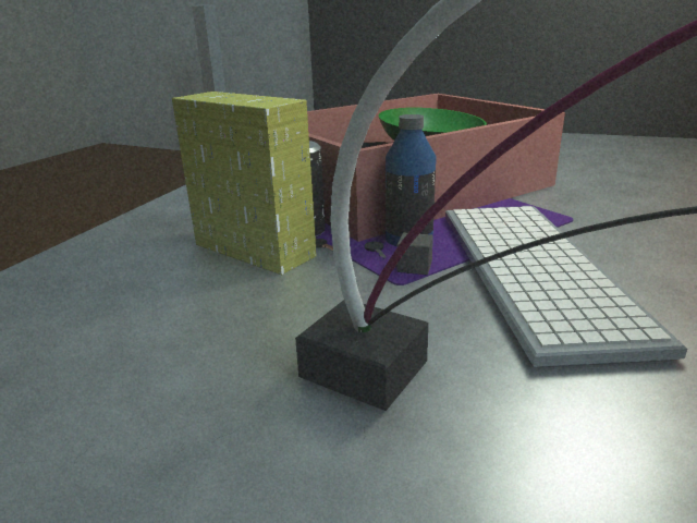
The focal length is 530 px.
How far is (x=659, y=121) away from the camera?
46.90 inches

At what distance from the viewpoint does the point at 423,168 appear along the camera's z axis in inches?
25.32

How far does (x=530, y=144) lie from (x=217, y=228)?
0.50 m

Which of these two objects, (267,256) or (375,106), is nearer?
(375,106)

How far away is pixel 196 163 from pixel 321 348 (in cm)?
34.3

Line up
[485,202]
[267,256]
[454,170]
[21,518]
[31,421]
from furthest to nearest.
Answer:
[485,202]
[454,170]
[267,256]
[31,421]
[21,518]

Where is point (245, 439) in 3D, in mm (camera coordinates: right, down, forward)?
(-75, 130, 391)

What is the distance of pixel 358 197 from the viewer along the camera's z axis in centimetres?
68.5

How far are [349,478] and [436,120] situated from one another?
74.9cm

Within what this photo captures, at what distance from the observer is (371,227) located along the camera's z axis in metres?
0.71

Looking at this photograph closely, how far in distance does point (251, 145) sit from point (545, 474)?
425 mm

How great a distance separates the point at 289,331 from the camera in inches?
20.49

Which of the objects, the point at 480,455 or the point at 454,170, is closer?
the point at 480,455

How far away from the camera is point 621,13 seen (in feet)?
3.73

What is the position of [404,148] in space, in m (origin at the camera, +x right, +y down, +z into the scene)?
(0.067, -0.135, 0.641)

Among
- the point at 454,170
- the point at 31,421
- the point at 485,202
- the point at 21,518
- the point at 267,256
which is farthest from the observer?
the point at 485,202

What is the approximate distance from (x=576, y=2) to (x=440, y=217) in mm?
718

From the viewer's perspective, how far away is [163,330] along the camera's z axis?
1.737 ft

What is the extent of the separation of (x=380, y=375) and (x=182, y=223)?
19.81 inches

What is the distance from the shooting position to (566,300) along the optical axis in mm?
520

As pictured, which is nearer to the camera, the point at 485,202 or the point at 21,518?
the point at 21,518

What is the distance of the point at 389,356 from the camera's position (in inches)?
15.93

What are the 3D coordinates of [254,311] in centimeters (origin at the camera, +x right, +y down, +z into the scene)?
(-9.8, 5.2, 55.9)
